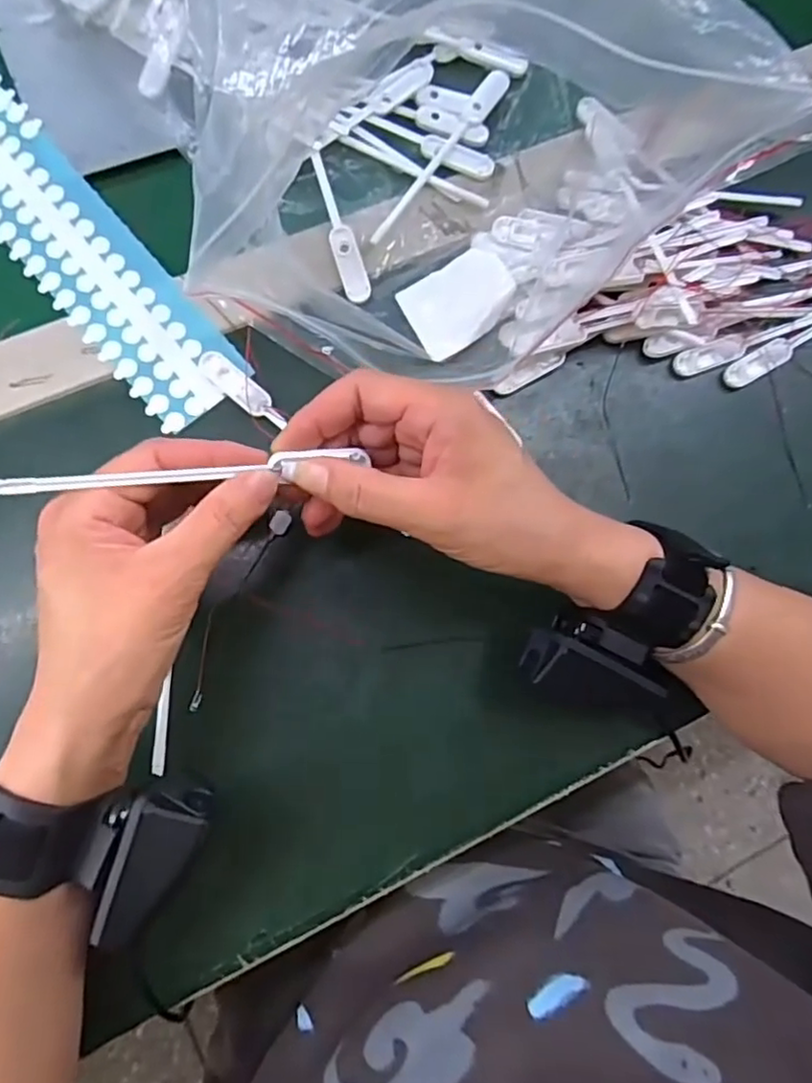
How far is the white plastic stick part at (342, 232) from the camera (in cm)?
36.1
